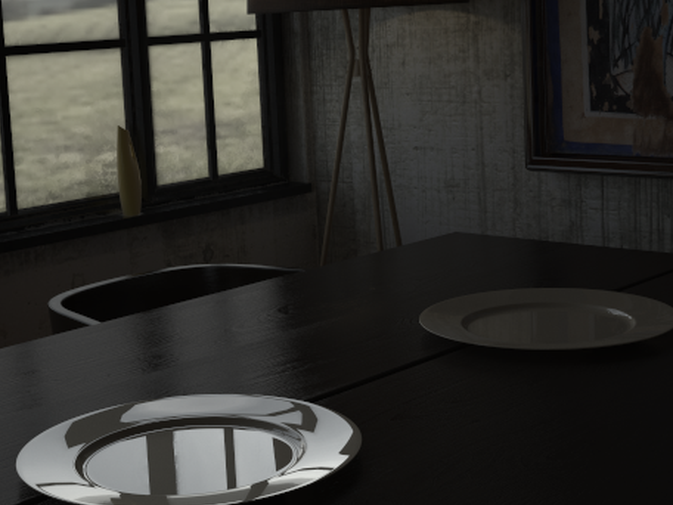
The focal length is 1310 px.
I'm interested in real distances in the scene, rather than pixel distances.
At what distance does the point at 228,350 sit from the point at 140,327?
0.32m

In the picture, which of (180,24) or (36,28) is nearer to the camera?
(36,28)

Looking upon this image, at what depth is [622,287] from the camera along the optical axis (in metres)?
3.09

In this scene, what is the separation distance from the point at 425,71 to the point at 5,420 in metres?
2.82

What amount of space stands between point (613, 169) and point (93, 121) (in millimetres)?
1764

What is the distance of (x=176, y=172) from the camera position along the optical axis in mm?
4817

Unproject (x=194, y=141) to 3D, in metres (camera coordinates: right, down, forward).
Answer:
(-0.53, -0.42, 4.87)

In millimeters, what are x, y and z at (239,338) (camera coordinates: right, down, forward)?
(-204, 180, 2755)

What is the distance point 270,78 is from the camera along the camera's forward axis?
5.11m

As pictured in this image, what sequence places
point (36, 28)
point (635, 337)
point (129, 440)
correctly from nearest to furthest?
point (129, 440) < point (635, 337) < point (36, 28)

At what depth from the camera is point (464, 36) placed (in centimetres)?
462

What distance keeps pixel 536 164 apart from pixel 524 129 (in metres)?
0.12

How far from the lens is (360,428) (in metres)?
2.14

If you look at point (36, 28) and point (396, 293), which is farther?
point (36, 28)

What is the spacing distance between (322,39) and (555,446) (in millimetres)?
3275

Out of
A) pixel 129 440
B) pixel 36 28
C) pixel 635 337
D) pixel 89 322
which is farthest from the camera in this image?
pixel 36 28

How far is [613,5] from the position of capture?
4146 millimetres

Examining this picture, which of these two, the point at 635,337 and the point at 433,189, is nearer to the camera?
the point at 635,337

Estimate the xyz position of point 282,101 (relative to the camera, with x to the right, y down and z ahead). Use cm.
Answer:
(-21, -60, 515)

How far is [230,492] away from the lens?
1844mm

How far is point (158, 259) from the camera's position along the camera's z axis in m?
4.66

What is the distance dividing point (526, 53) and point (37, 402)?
8.07 ft

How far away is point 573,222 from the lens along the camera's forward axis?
446cm
